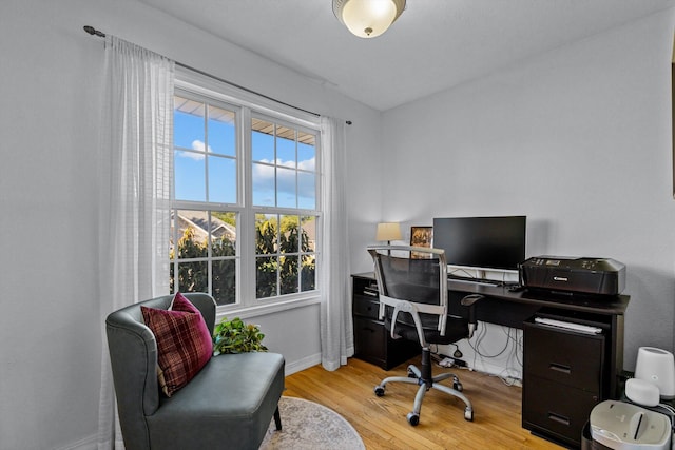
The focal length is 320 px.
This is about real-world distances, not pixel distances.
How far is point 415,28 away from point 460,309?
2.11 m

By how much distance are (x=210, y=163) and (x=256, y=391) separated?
1638 millimetres

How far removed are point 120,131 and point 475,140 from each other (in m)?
2.75

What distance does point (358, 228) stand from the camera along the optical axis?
3.42 m

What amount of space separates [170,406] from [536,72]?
3296 millimetres

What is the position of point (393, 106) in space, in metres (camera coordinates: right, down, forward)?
(0.63, -1.31, 3.60)

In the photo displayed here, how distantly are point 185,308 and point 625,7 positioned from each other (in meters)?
3.22

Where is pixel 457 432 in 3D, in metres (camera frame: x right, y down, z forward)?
(0.74, 1.28, 1.99)

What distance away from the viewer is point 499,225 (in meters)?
2.63

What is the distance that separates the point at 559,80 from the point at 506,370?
7.78ft

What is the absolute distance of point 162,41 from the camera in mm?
2090

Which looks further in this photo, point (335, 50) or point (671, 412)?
point (335, 50)

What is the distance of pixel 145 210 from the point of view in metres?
1.89

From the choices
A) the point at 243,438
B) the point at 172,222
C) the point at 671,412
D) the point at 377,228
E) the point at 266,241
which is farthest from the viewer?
the point at 377,228

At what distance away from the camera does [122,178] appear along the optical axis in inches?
72.3

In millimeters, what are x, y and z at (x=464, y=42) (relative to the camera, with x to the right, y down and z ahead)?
(934, -1341, 2383)

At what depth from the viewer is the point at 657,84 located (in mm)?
2102

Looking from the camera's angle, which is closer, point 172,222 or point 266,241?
point 172,222

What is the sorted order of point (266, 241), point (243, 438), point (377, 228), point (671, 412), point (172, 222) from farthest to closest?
point (377, 228) → point (266, 241) → point (172, 222) → point (671, 412) → point (243, 438)

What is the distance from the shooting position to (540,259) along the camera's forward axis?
2207mm

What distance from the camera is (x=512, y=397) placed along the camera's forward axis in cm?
240

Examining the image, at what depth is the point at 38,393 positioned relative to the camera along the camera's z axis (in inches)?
64.2

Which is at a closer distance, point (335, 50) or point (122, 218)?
point (122, 218)
